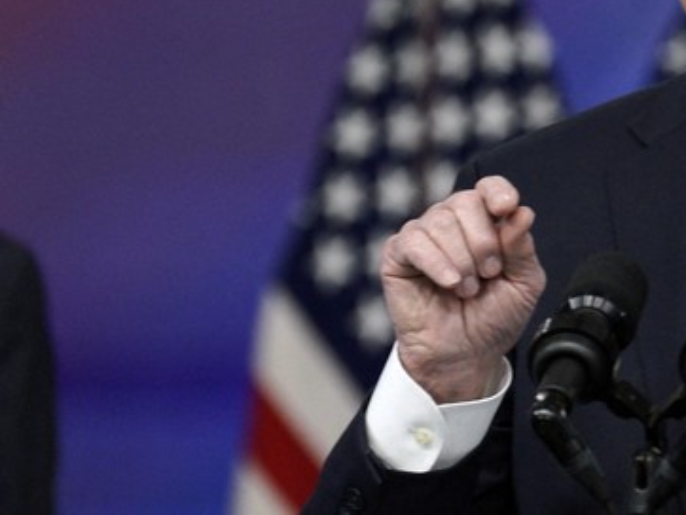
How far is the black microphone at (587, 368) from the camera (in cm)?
520.1
